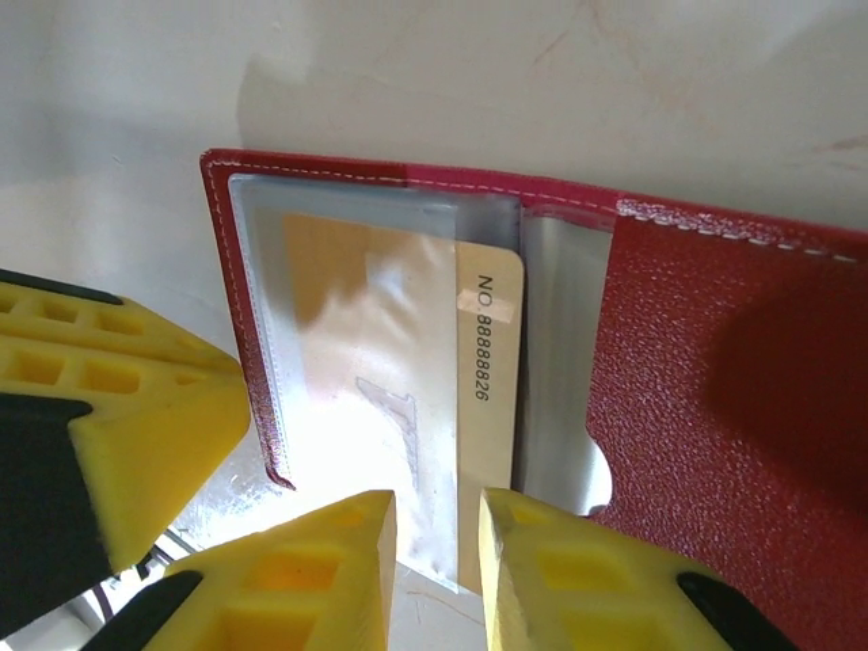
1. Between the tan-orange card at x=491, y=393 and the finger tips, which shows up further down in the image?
The finger tips.
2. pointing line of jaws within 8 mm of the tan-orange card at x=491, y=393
No.
